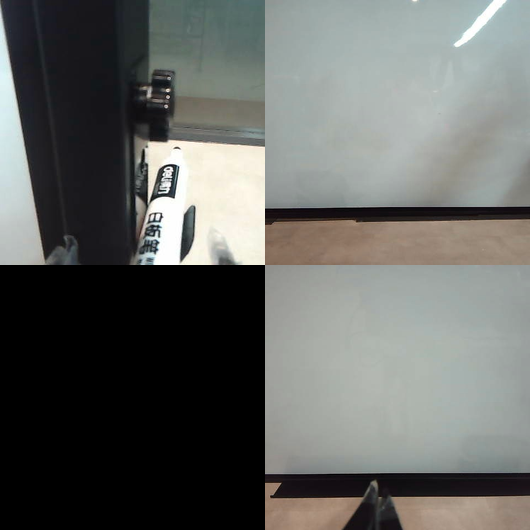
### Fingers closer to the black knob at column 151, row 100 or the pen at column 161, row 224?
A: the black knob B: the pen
B: the pen

